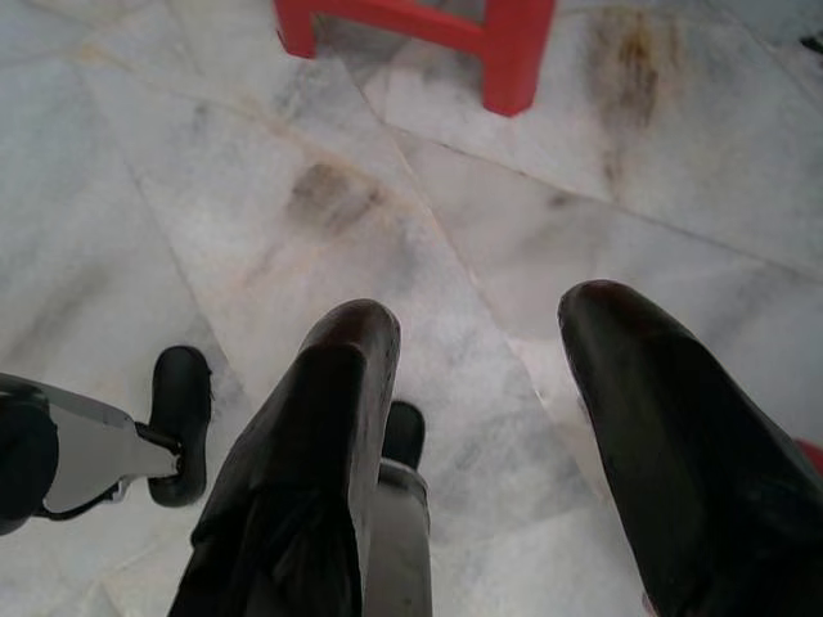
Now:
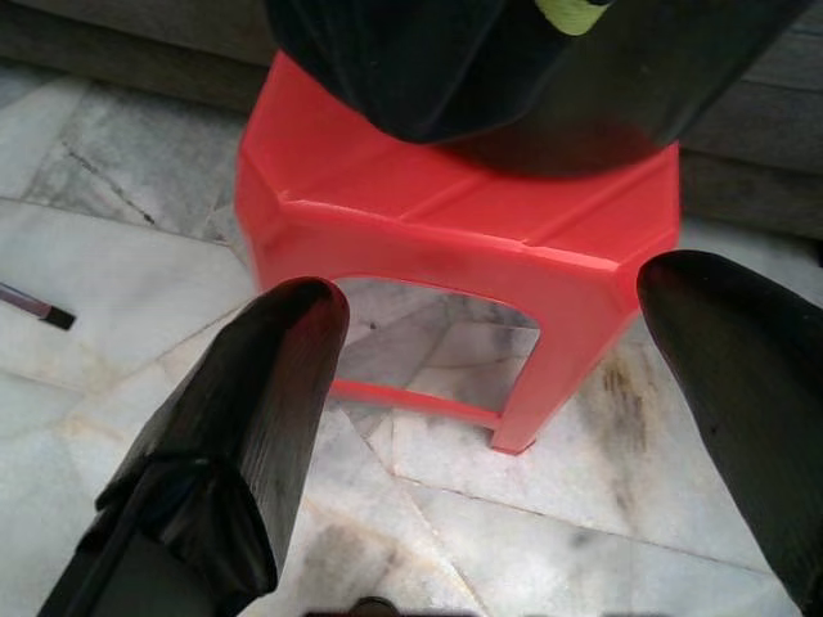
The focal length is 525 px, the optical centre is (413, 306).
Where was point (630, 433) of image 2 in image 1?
[635, 109]
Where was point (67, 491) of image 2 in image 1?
[85, 111]
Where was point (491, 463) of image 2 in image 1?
[483, 122]
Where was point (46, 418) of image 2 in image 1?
[61, 43]
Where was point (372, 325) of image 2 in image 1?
out of view
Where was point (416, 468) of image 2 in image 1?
[406, 120]
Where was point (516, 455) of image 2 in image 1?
[509, 118]
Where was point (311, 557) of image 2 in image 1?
[300, 187]
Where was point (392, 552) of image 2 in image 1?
[375, 191]
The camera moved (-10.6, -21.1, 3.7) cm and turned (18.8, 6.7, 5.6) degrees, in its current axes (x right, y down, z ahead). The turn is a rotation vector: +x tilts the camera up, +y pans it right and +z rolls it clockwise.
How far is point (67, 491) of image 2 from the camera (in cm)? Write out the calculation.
Same point in image 1: (85, 111)
Lens distortion: small
Corrected for the turn = (85, 111) rotated by (-18.8, -6.7, -5.6) degrees = (5, 319)
Disparity in y = 319 - 491 = -172 px
Pixels from centre = 319 - 306 = 13 px
Depth = (focal length * move down - pixels from centre * move ahead) / disparity = (525 * (-21.1) - 13 * 3.7) / (-172) = (-11077.5 - 48.1) / (-172) = -11125.6 / (-172) = 64.7 cm
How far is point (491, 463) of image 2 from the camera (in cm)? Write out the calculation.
Same point in image 1: (483, 122)
Lens distortion: small
Corrected for the turn = (483, 122) rotated by (-18.8, -6.7, -5.6) degrees = (410, 299)
Disparity in y = 299 - 463 = -164 px
Pixels from centre = 299 - 306 = -7 px
Depth = (focal length * move down - pixels from centre * move ahead) / disparity = (525 * (-21.1) - (-7) * 3.7) / (-164) = (-11077.5 - (-25.9)) / (-164) = -11051.6 / (-164) = 67.4 cm
